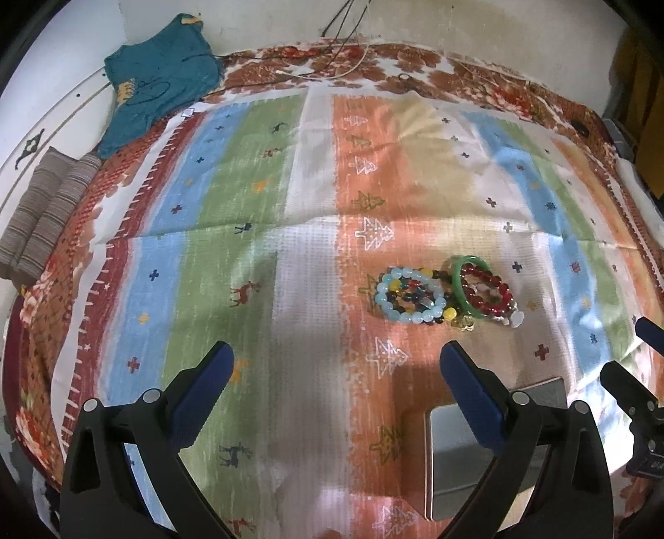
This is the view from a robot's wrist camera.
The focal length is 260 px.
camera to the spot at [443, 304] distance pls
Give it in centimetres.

Depth: 23.9 cm.

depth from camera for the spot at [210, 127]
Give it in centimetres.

Approximately 41.9 cm.

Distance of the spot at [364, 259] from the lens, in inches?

I'd estimate 10.7 in.

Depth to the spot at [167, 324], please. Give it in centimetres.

22.9 cm, roughly.

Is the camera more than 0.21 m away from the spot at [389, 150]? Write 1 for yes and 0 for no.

1

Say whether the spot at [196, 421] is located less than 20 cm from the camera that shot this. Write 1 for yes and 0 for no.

1

